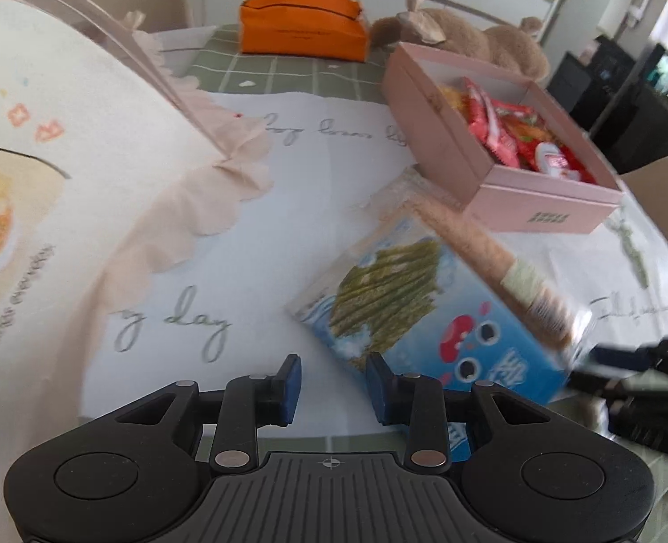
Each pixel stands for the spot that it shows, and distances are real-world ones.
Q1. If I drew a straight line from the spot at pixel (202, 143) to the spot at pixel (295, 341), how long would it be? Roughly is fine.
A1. roughly 14 centimeters

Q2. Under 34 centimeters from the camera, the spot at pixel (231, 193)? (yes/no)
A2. yes

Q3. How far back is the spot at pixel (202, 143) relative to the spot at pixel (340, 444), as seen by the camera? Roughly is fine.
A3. 5 centimeters more distance.

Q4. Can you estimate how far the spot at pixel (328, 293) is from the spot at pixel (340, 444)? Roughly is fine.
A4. I get 8 centimeters.

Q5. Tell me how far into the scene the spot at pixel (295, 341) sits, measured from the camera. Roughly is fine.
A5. Its depth is about 18 centimeters.

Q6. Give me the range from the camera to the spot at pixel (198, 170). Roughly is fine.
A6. It's roughly 20 centimeters from the lens.

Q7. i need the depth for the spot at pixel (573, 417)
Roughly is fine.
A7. About 18 centimeters from the camera.

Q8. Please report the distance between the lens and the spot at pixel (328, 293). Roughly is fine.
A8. Approximately 19 centimeters.

